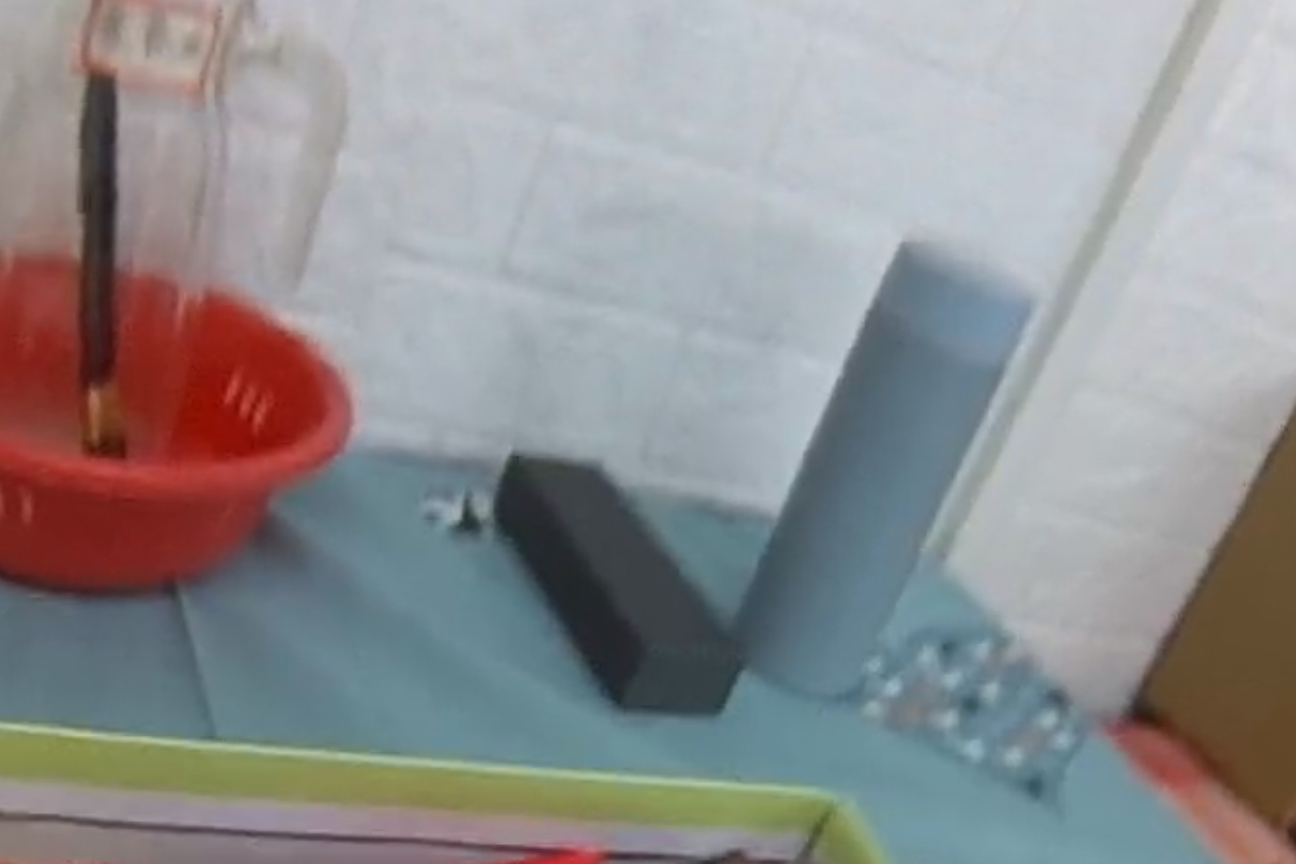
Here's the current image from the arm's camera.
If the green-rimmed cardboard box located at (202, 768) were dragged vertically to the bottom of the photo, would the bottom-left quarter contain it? Yes
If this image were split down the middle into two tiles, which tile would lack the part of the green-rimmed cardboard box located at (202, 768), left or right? Right
